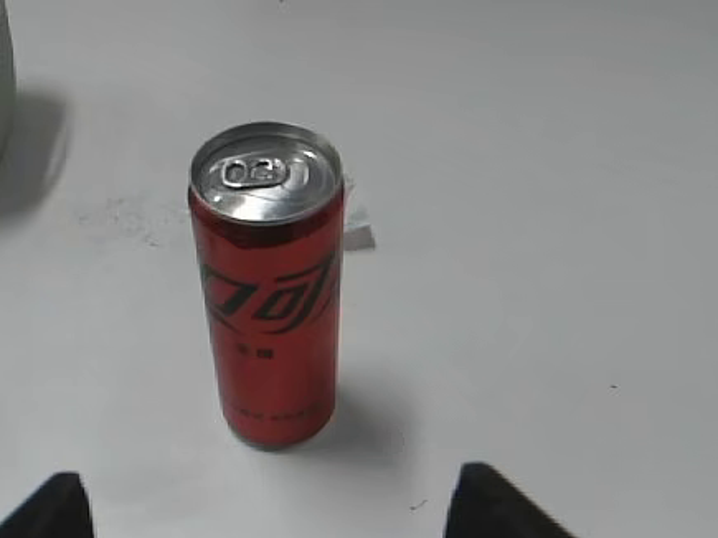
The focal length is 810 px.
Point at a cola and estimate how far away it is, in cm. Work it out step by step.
Location: (264, 286)
Endpoints: (202, 285), (339, 285)
Size in the image = 339 - 202 = 137 px
Physical size ≈ 5.2 cm
Depth = focal length * physical size / size in the image = 810 * 5.2 / 137 = 30.7 cm
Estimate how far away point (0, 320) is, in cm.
43.7
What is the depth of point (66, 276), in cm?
45.6
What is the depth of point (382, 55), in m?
0.58
